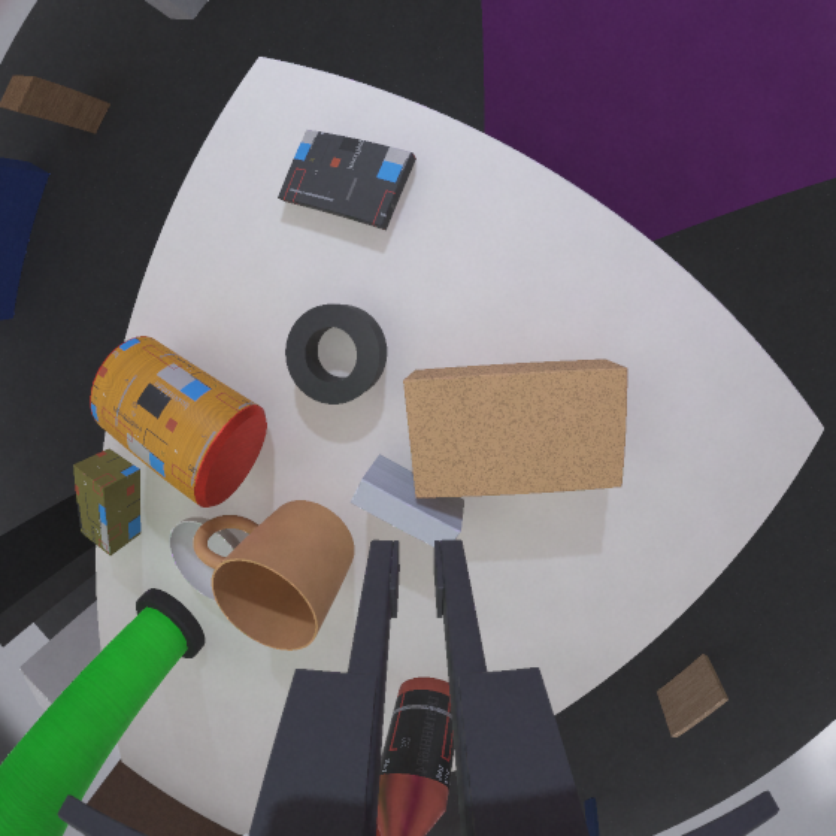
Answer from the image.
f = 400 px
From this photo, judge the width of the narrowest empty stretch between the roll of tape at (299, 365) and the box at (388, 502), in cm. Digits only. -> 4.0
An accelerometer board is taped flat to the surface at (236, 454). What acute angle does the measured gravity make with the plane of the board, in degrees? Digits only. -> 0
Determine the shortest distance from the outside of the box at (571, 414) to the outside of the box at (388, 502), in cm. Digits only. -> 0.4
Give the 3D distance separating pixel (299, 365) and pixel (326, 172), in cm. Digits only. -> 11.8
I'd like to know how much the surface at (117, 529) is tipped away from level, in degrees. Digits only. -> 90
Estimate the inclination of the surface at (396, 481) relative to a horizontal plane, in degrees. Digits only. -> 90
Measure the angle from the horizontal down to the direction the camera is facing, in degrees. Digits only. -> 73
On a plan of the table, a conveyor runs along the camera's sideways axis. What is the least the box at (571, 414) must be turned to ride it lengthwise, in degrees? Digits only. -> 6
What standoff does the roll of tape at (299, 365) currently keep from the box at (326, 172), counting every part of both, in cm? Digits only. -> 4.9
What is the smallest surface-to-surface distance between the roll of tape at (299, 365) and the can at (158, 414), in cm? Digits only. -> 2.8
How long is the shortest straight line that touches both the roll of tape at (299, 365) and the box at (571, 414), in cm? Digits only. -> 1.8
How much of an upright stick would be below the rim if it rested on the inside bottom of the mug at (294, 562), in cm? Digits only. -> 7.1
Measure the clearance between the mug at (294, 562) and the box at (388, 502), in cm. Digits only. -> 4.0
